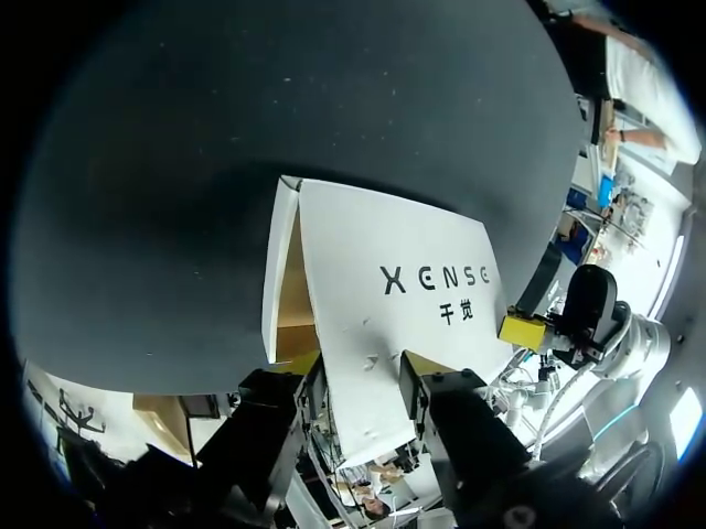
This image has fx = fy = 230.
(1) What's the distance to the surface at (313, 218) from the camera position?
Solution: roughly 0.118 metres
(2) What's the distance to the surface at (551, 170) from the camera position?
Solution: roughly 0.320 metres
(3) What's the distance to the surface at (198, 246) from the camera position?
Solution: roughly 0.134 metres
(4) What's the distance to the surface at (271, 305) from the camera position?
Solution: roughly 0.155 metres
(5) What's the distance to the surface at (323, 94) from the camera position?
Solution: roughly 0.121 metres
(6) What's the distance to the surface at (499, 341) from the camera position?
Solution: roughly 0.214 metres
